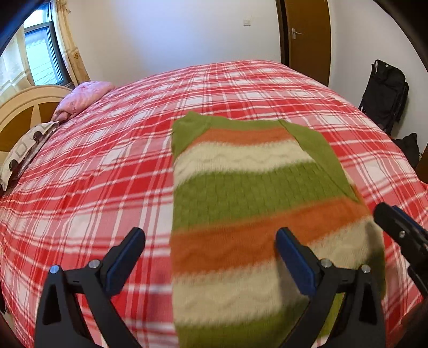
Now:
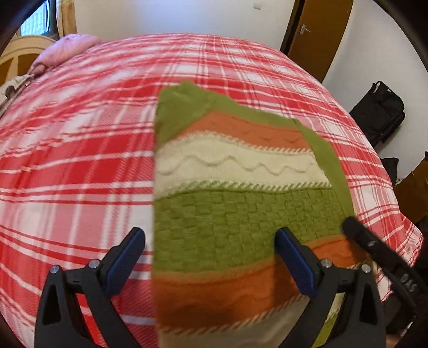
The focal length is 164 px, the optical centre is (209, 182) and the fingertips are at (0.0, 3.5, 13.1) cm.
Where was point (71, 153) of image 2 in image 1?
[111, 178]
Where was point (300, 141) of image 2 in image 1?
[284, 135]
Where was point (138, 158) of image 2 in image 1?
[164, 173]
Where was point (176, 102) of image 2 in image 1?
[182, 128]
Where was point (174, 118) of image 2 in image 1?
[181, 139]
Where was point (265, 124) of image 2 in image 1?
[253, 130]
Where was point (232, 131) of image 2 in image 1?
[224, 139]
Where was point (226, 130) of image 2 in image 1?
[219, 140]
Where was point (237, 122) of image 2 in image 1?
[228, 133]
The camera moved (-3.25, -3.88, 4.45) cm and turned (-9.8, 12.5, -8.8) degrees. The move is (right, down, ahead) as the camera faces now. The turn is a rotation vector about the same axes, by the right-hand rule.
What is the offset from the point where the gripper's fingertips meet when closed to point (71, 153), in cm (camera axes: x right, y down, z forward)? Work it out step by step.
Match in image 1: (111, 178)
Lens distortion: too large to triangulate
Estimated depth ≈ 15.7 cm
Right of the camera ≈ -18.1 cm
Down from the camera ≈ -3.8 cm
From the fingertips = (right, down, depth) - fingertips = (-18.1, -3.8, 15.7) - (0.0, 3.5, 13.1) = (-18.1, -7.3, 2.6) cm
Between the fingers? no
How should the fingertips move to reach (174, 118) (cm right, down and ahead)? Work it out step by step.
Match in image 1: (181, 139)
Lens distortion: too large to triangulate
Estimated depth ≈ 13.1 cm
Right of the camera ≈ -3.0 cm
Down from the camera ≈ -5.5 cm
From the fingertips = (right, down, depth) - fingertips = (-3.0, -5.5, 13.1) - (0.0, 3.5, 13.1) = (-3.0, -9.0, 0.0) cm
Between the fingers? no
